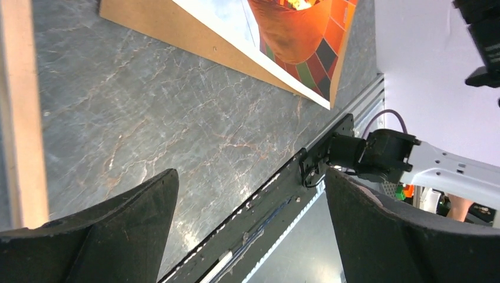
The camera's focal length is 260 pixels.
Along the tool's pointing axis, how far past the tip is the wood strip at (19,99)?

4.7 cm more.

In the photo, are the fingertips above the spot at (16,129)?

No.

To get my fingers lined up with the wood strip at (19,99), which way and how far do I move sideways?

Estimate: 15.1 cm to the left.

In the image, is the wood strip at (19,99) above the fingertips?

Yes.

